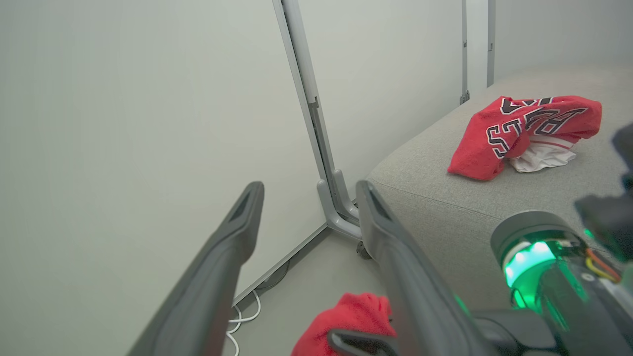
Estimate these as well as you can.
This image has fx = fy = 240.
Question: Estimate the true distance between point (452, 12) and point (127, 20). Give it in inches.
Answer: Just about 52.7 in.

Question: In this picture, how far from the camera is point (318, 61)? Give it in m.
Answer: It's 0.714 m away.

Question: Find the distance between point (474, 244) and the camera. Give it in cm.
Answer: 37.8 cm or so.

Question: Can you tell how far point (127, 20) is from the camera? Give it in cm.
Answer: Depth: 42.4 cm.

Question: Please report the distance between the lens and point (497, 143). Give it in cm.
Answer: 37.7 cm or so.

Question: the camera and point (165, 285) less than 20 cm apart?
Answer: No.

